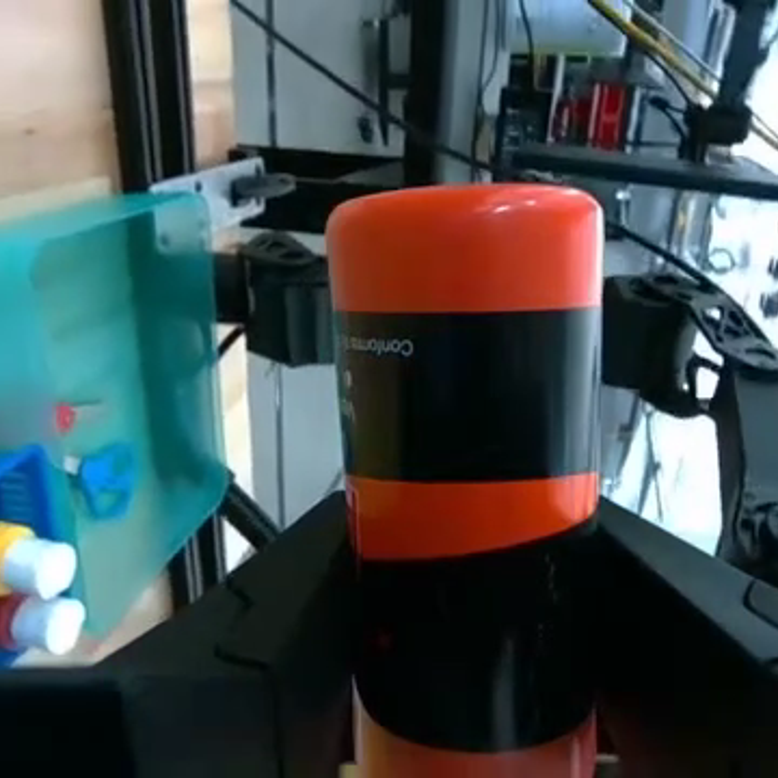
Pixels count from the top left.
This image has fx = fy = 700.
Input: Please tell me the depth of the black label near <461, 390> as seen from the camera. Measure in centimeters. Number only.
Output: 7.7
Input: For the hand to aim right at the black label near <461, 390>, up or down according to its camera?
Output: up
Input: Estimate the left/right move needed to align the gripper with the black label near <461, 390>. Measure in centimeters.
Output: 0.4 to the left
